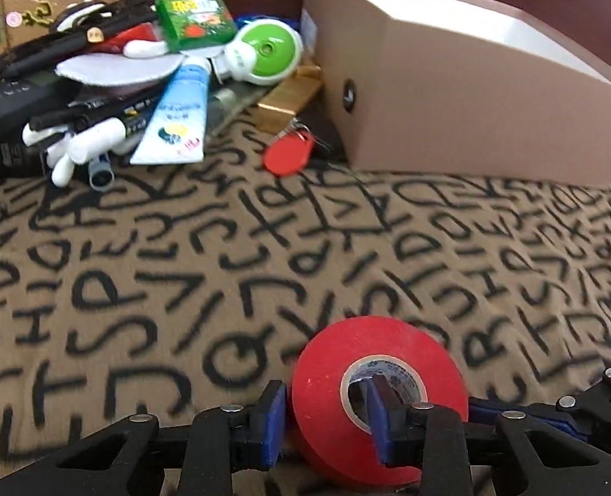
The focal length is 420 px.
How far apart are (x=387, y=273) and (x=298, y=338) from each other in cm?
6.9

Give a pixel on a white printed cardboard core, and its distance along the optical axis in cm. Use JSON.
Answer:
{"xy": [403, 378], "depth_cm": 15.4}

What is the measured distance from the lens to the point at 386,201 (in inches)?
11.00

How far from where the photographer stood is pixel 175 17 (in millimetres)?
311

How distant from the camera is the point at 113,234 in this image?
0.22 meters

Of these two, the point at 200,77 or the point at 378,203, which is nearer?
the point at 378,203

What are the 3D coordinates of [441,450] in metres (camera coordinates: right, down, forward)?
(0.028, 0.041, 0.075)

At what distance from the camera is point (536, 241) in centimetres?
27.8

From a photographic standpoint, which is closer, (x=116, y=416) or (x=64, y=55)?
(x=116, y=416)

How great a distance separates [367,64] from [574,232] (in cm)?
21.6

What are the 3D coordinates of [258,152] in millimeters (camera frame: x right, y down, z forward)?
(-34, -71, 300)

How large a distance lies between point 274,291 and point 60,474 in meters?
0.15

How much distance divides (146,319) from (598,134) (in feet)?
1.28

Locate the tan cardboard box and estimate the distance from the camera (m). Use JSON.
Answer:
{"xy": [464, 91], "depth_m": 0.264}

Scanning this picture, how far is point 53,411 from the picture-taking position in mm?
142

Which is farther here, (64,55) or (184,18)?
(184,18)

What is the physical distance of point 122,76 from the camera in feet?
0.85

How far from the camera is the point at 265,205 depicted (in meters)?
0.26

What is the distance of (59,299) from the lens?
0.18 metres
